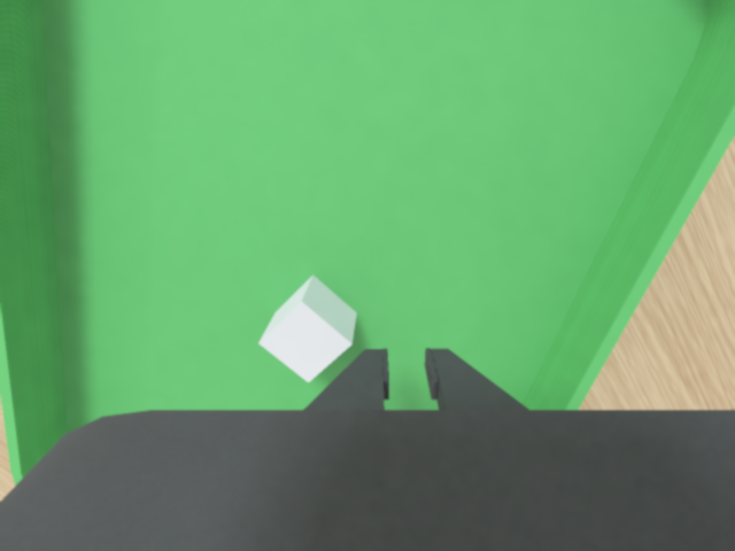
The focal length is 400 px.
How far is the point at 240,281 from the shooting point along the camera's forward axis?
172 mm

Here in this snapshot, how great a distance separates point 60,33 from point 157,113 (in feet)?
0.127

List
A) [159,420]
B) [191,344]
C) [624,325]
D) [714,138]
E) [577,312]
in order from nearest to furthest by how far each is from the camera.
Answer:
1. [159,420]
2. [714,138]
3. [624,325]
4. [577,312]
5. [191,344]

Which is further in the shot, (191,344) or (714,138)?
(191,344)

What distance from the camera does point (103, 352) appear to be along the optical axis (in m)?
0.189

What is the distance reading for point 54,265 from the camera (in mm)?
171

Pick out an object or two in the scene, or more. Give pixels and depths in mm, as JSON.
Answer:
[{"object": "cube", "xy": [310, 330], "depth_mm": 150}, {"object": "tray", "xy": [343, 177], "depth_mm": 153}]

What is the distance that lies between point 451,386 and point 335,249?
0.253ft

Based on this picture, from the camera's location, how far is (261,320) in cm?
17.8

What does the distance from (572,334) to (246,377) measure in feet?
0.475

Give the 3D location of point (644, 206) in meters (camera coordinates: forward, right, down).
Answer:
(0.139, 0.096, -0.024)

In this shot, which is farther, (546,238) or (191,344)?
(191,344)

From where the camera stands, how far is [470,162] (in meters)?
0.149

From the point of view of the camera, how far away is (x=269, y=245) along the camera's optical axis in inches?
6.49

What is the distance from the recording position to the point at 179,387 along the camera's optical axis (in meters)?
0.194

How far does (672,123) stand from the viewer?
0.445ft

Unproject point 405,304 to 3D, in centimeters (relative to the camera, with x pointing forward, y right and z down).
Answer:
(17.2, 1.6, 1.3)

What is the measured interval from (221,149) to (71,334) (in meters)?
0.116
